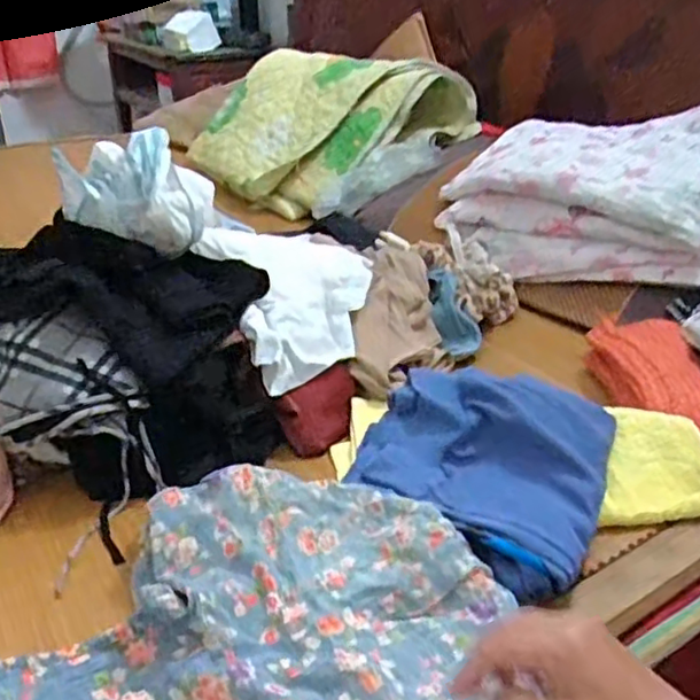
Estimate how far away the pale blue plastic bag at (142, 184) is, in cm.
75.6
